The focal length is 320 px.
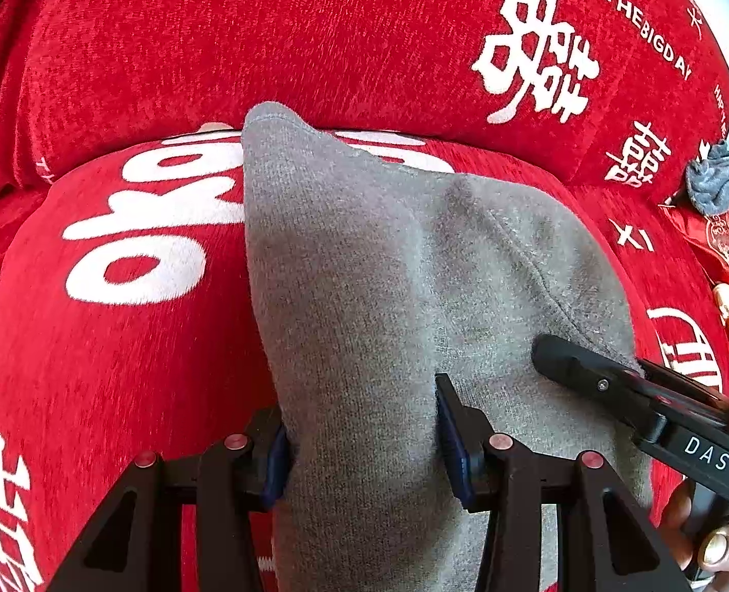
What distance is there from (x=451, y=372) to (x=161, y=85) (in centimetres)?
31.9

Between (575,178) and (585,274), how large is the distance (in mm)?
393

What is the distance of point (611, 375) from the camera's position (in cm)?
9.5

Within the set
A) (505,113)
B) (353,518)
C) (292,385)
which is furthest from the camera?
(505,113)

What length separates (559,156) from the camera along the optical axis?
1.172 ft

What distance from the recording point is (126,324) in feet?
0.498

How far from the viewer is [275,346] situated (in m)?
0.097

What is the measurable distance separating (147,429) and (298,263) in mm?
122

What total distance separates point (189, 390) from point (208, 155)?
0.725 ft

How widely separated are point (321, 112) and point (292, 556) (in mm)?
329

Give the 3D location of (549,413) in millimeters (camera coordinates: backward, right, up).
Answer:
(-114, 81, -51)

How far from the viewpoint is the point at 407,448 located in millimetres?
84

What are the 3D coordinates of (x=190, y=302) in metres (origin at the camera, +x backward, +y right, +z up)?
(-0.169, -0.104, -0.004)

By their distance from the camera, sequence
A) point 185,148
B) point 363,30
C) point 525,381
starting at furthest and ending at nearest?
point 185,148 → point 363,30 → point 525,381

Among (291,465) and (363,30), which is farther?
(363,30)

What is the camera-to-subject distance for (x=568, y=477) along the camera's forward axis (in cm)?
6.0

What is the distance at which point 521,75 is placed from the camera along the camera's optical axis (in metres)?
0.242

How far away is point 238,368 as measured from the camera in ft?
0.503

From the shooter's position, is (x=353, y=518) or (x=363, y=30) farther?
(x=363, y=30)

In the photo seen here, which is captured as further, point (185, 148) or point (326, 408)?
point (185, 148)

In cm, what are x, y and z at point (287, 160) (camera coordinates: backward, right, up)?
(-14.0, -3.7, 6.6)

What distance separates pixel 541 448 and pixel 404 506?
7.0 cm

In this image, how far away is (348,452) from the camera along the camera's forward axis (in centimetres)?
8.0
